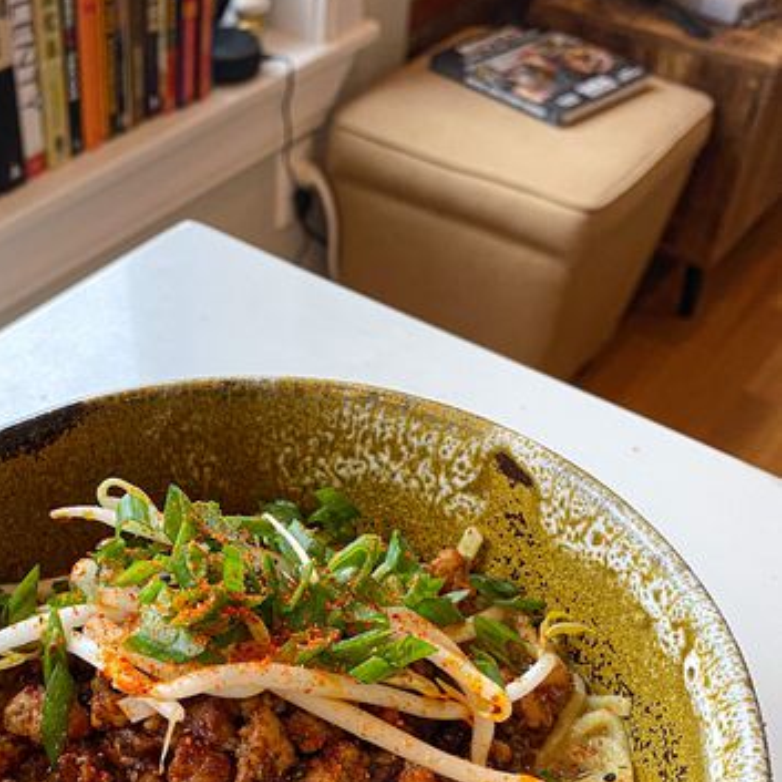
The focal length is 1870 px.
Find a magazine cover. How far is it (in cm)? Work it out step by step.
Position in the image: (541, 74)
Opposite edges: (433, 58), (641, 85)
Size in the image = √((641 - 433)² + (85 - 58)²) = 210 px
Actual size ≈ 24.7 cm
Distance from the camera = focal length · actual size / size in the image = 1870 · 24.7 / 210 = 219.9 cm
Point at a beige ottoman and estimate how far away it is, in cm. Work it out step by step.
Position in the image: (506, 207)
Opposite edges: (337, 198), (670, 211)
Size in the image = √((670 - 337)² + (211 - 198)²) = 333 px
Actual size ≈ 38.0 cm
Distance from the camera = focal length · actual size / size in the image = 1870 · 38.0 / 333 = 213.4 cm
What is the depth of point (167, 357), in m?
1.49
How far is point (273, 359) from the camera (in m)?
1.50
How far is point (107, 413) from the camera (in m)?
1.29
